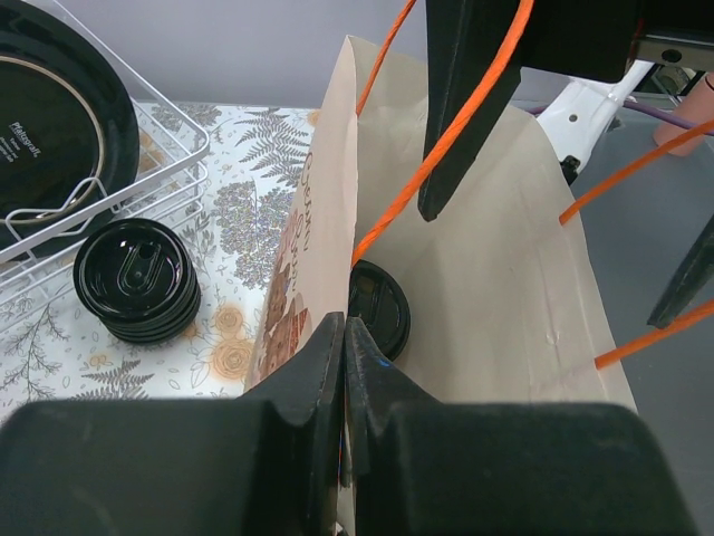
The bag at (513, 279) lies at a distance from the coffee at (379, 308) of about 11 cm.
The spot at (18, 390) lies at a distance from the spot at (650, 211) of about 78 cm.
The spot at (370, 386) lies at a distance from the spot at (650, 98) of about 91 cm.
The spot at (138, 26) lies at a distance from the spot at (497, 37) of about 55 cm.
